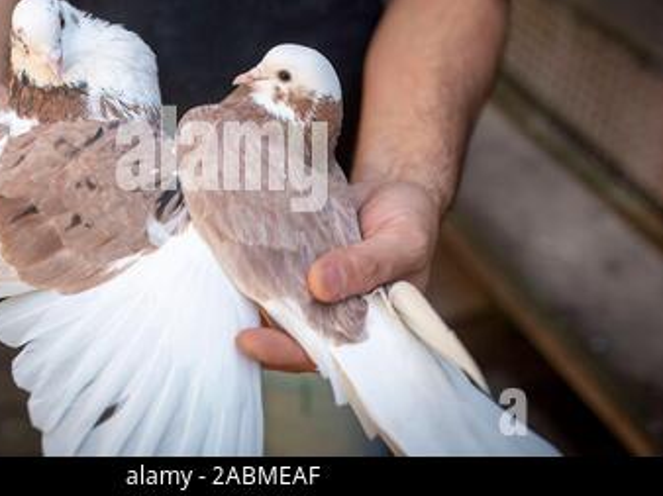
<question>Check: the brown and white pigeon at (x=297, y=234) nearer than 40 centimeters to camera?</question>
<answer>Nope.</answer>
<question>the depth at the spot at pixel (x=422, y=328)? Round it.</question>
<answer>The spot at pixel (x=422, y=328) sits about 87 centimeters away.</answer>
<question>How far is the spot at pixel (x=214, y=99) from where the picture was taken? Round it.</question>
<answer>92 centimeters or so.</answer>
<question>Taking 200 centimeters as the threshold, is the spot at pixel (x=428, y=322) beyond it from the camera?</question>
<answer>Nope.</answer>
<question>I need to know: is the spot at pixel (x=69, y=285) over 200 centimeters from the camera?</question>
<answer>Nope.</answer>
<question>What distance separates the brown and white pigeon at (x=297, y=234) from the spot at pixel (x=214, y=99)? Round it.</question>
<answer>10 centimeters</answer>
